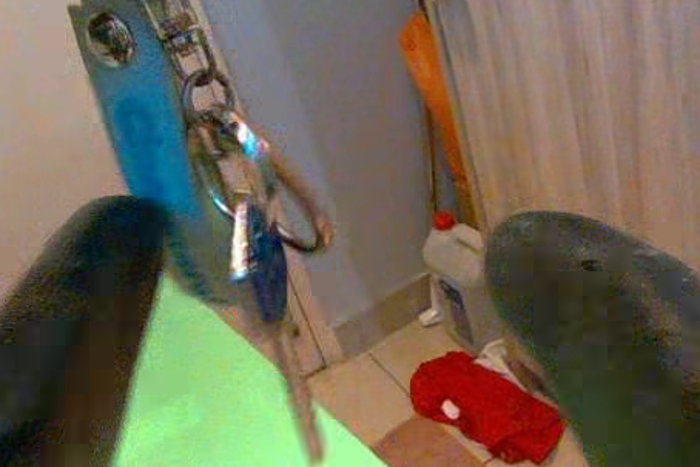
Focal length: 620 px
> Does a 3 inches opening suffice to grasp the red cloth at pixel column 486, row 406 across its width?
No.
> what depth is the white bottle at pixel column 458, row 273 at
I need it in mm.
1061 millimeters.
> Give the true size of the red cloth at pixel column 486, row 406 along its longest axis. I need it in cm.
26.6 centimeters.
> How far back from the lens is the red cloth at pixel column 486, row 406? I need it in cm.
100.9 centimeters.
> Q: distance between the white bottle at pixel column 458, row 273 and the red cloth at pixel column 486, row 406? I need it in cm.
21.8 centimeters.
